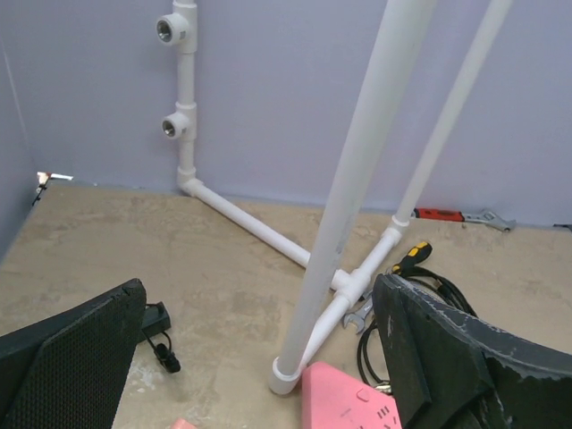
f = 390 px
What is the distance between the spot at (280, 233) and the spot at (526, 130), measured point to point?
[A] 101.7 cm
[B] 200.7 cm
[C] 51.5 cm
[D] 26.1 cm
[C]

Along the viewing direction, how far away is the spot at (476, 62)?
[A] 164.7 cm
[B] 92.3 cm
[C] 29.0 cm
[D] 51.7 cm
[D]

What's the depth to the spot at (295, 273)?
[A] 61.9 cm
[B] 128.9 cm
[A]

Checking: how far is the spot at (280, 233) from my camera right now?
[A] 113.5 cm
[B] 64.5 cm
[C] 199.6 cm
[B]

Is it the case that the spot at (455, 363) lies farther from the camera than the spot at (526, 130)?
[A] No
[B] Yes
[A]

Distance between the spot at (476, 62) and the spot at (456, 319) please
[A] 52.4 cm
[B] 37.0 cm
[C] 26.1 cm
[A]

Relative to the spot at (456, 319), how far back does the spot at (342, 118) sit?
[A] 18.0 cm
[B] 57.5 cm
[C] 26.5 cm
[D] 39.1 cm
[B]

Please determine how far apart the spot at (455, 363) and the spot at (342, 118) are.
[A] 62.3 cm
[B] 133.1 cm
[A]

